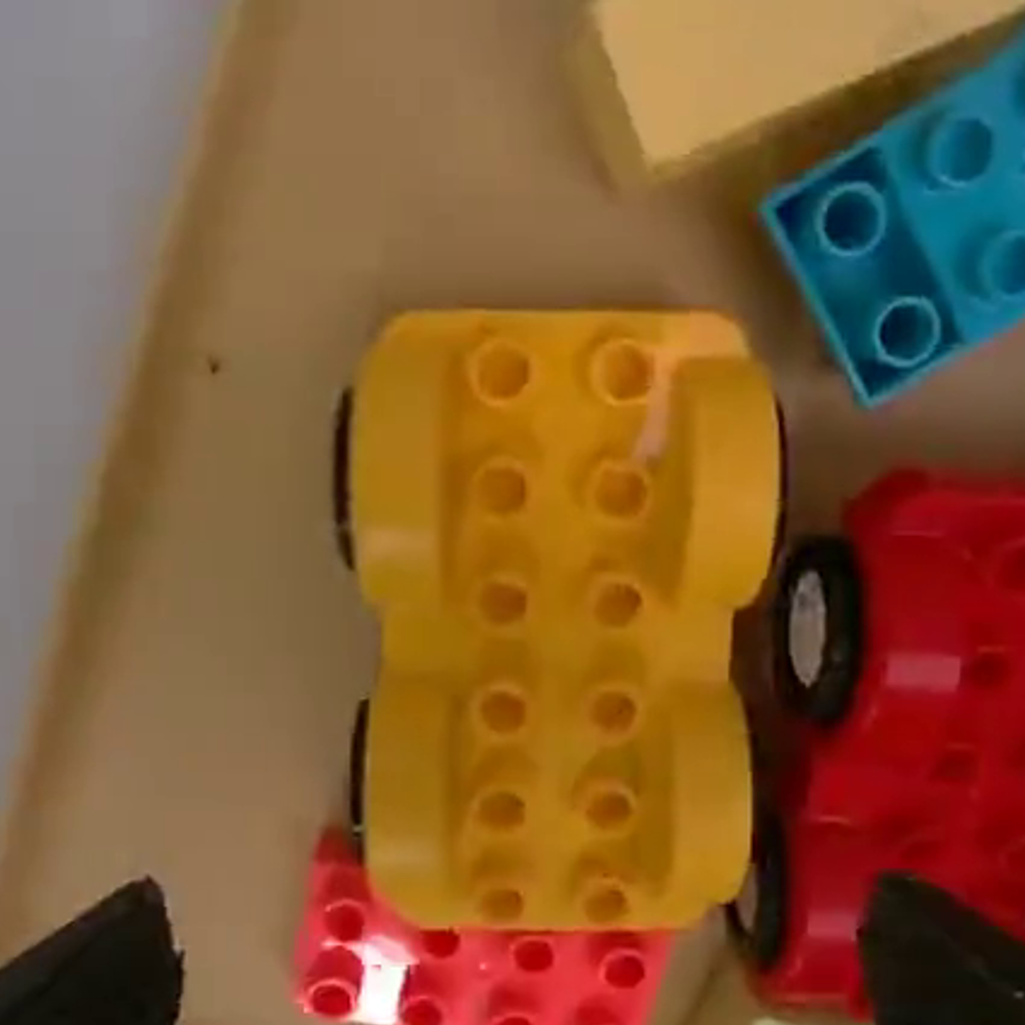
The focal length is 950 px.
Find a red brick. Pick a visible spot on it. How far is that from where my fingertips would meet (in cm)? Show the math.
Where the fingertips would meet: pixel (522, 929), depth ≈ 9.5 cm
Red brick: pixel (485, 977), depth ≈ 16.8 cm
Forward = object depth − fingertip depth = 16.8 − 9.5 = 7.3 cm
Right of the fingertips ≈ -0.6 cm
Down from the fingertips ≈ 3.5 cm
Straight-line distance = √(forward² + right² + down²) = √(7.3² + (-0.6)² + 3.5²) = 8.1 cm
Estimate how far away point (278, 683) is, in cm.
16.3
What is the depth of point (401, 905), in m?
0.14
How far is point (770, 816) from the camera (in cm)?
15.8
